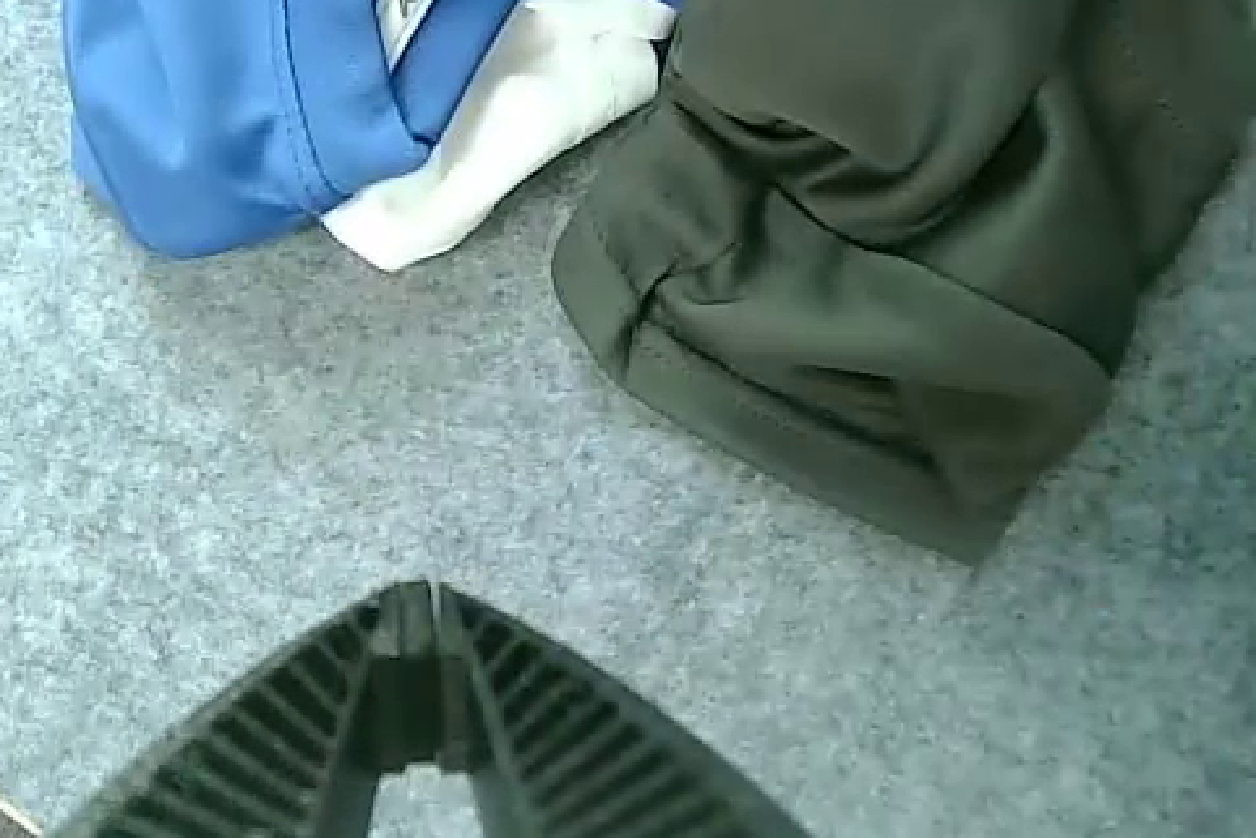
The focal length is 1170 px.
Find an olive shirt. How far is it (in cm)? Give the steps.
Position in the image: (920, 176)
Edges: (671, 51), (1201, 200)
Apparent span = √((1201 - 671)² + (200 - 51)²) = 551 px
Actual span ≈ 10.6 cm
Depth = focal length × actual span / apparent span = 1170 × 10.6 / 551 = 22.5 cm
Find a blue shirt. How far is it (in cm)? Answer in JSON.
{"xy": [231, 16], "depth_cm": 22.8}
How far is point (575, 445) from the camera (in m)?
0.263
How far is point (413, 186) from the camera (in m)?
0.243
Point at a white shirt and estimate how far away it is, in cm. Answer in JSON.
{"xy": [505, 121], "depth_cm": 24.3}
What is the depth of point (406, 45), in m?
0.231
